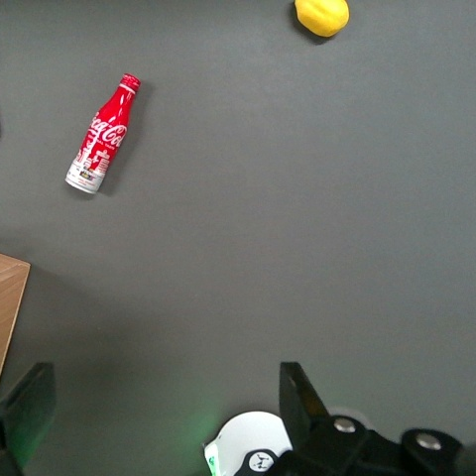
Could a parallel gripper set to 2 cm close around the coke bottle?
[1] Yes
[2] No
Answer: 2
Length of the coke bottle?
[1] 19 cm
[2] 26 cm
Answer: 1
